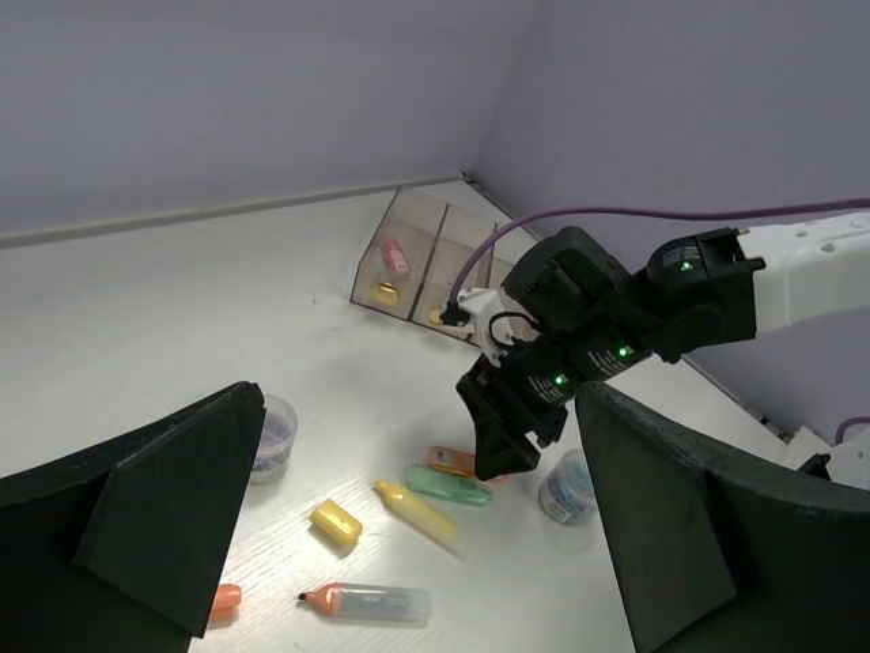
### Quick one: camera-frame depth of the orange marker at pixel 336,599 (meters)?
around 0.398 m

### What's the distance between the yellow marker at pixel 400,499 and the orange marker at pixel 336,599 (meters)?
around 0.102 m

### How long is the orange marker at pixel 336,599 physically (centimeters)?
around 10.2 cm

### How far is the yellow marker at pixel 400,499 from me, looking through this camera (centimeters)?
around 47.5 cm

